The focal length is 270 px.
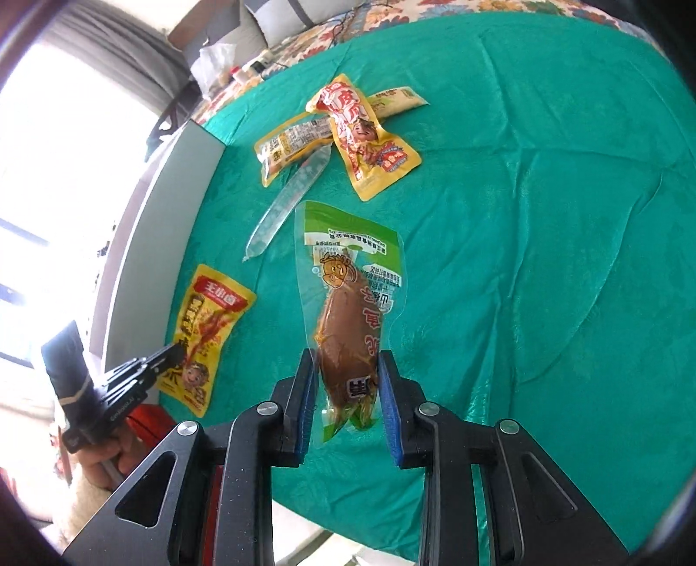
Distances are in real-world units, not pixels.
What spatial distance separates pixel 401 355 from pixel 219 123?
68.5cm

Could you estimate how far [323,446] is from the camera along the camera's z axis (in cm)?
17.3

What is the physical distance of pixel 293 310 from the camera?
0.225 meters

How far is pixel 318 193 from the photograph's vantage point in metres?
0.252

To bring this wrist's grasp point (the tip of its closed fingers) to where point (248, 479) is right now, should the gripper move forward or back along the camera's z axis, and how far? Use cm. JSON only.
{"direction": "back", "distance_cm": 8.2}

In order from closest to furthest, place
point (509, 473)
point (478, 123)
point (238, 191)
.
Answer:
1. point (509, 473)
2. point (478, 123)
3. point (238, 191)

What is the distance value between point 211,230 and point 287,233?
0.561ft

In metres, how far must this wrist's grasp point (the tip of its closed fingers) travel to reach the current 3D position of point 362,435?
0.073

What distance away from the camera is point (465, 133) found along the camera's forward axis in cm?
18.5

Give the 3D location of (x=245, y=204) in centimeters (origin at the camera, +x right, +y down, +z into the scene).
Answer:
(-12.8, -10.9, 32.2)

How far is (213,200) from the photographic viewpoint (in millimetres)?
382

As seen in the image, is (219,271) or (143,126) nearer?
(219,271)

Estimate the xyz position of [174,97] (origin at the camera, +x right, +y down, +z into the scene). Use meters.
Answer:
(-1.123, -1.272, 1.175)

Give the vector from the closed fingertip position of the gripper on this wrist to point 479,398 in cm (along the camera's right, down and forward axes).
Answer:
(8.0, 2.9, 0.4)

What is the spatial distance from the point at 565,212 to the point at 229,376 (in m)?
0.326

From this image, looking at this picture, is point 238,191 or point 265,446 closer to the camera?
point 265,446

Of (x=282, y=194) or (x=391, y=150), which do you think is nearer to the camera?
(x=391, y=150)

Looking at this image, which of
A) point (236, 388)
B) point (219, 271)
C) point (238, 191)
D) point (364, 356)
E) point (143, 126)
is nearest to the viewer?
point (364, 356)

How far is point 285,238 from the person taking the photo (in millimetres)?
259

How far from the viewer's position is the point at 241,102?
0.510 m

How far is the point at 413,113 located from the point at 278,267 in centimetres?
20.7

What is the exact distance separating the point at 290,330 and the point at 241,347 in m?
0.067

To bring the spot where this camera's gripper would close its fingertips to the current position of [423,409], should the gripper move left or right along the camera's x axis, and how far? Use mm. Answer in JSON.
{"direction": "right", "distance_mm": 25}

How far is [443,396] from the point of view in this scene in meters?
0.145

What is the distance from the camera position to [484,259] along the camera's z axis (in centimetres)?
15.6

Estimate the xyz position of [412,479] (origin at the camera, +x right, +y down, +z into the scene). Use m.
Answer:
(0.045, 0.123, 0.136)

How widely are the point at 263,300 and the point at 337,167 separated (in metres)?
0.151
